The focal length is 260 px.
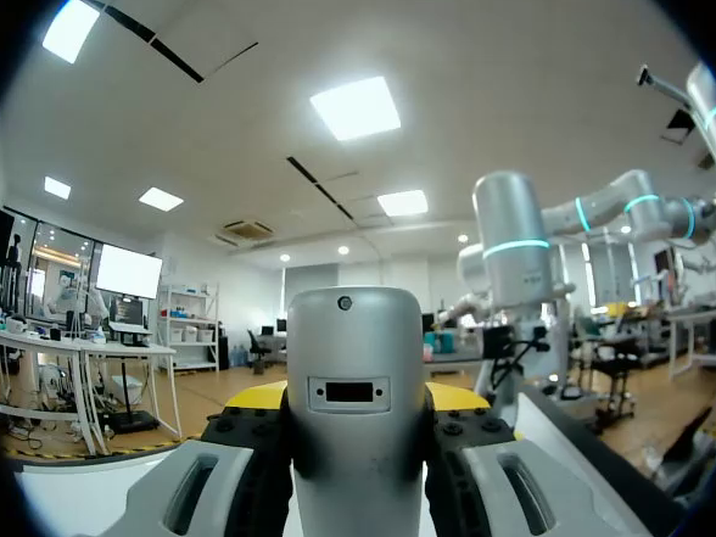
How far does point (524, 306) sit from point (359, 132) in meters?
2.18

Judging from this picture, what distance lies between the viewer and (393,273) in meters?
5.49

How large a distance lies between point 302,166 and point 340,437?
2892 millimetres

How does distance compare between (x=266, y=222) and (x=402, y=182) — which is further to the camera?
(x=266, y=222)

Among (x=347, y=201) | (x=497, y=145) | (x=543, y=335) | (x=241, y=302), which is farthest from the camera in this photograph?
(x=241, y=302)

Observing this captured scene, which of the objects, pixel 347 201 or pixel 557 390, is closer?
pixel 557 390

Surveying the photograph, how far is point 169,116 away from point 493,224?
261.4cm

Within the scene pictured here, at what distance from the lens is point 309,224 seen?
4190 mm

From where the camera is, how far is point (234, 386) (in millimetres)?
3280

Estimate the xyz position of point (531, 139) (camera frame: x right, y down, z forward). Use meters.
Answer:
(1.767, -1.341, 1.960)

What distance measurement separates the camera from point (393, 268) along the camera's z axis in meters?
5.52

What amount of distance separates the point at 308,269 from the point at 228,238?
2.14 metres

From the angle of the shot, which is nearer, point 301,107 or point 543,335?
point 543,335

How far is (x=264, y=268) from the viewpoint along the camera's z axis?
20.379ft

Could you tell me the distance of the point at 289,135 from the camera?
2.14 meters

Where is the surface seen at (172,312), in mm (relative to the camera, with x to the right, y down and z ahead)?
(-3190, 730, 3550)

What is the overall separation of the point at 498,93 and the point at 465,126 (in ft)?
1.66

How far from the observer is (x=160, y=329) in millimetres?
3526

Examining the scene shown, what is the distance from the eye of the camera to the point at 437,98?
1702mm

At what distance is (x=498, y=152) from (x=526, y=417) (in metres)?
2.71

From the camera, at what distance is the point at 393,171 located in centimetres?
278.4

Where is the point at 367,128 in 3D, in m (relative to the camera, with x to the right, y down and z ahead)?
(0.074, -1.215, 2.003)

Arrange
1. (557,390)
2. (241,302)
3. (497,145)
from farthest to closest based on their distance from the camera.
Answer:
1. (241,302)
2. (497,145)
3. (557,390)
